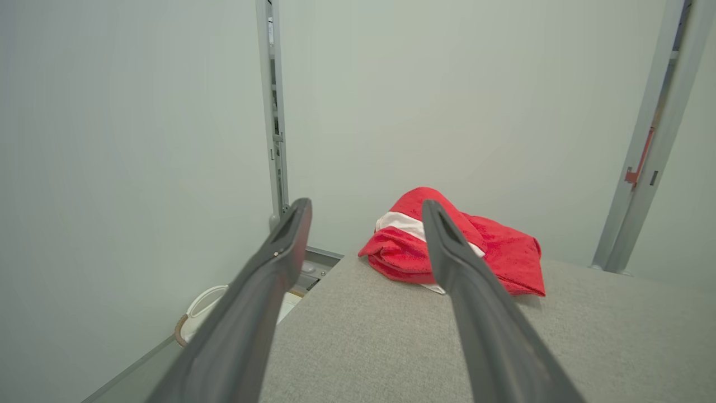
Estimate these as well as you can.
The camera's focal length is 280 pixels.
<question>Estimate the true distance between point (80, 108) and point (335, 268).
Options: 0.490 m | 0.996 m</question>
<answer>0.490 m</answer>
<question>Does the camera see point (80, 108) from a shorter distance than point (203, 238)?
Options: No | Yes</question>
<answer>Yes</answer>
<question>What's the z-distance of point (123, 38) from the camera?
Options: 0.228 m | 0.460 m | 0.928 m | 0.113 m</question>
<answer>0.460 m</answer>
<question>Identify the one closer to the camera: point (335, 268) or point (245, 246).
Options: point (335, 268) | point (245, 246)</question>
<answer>point (335, 268)</answer>
